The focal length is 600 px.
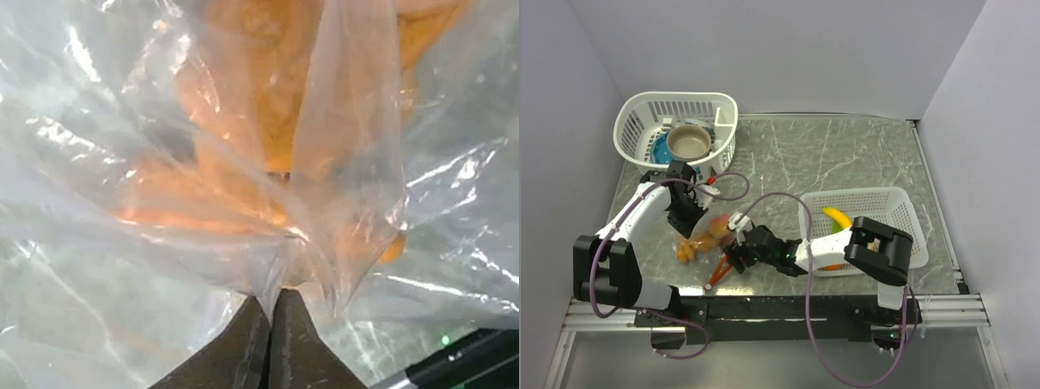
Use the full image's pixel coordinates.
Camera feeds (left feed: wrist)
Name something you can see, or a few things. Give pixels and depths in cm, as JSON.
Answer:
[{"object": "zip-top bag", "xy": [15, 90], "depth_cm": 19.4}]

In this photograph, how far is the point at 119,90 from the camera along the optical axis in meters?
0.194

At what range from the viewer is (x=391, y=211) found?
226mm

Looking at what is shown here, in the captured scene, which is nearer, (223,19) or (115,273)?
(223,19)

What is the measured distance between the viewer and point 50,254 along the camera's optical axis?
23.8cm

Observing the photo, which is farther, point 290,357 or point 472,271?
point 472,271

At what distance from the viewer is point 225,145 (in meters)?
0.202

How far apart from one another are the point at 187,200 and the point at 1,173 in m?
0.064

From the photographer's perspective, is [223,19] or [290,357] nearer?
[290,357]

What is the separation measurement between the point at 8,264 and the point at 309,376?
0.187 metres

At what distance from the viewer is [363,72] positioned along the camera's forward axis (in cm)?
19.1

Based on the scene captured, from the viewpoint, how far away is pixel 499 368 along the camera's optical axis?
0.932 feet

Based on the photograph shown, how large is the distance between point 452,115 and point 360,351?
133 millimetres

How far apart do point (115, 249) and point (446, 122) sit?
133 mm

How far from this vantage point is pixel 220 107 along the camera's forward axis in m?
0.197

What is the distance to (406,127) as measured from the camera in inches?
8.15

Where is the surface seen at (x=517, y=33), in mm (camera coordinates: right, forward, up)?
(81, 186, 51)

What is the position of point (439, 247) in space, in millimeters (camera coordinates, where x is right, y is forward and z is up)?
(75, 243, -22)
